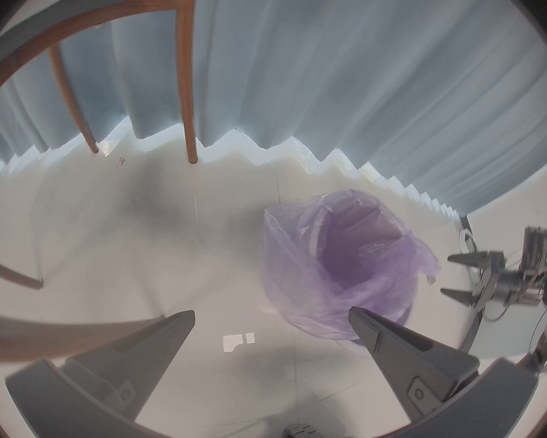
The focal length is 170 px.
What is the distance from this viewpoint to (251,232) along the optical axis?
0.420 m

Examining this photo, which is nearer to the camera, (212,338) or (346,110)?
(212,338)

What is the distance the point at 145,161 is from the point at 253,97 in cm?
35.7

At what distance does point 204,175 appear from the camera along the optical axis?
1.449ft

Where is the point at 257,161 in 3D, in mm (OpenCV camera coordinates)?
(-52, -187, 523)

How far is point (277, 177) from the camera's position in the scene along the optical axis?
522 millimetres

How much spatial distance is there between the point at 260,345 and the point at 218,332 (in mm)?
98

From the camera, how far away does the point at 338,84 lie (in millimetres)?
361

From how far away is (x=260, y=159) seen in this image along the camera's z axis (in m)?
0.531

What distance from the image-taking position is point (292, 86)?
32.8 cm

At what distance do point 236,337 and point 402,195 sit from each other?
101.0 cm

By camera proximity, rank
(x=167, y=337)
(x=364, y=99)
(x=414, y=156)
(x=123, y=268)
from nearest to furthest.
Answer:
(x=167, y=337)
(x=123, y=268)
(x=364, y=99)
(x=414, y=156)

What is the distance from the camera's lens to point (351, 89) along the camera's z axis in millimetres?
353

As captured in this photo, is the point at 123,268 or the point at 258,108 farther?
the point at 258,108

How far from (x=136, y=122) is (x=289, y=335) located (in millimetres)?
687

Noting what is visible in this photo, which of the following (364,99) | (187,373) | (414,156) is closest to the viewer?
(187,373)

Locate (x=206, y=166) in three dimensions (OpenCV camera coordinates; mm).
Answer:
(-193, -156, 456)

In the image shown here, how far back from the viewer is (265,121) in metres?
0.429

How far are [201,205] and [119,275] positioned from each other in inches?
10.27

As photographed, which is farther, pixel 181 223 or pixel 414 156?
pixel 414 156

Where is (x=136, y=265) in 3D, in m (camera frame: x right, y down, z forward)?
(-0.307, 0.099, 0.295)

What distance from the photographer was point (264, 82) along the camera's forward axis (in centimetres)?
35.0

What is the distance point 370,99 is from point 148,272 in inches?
26.73
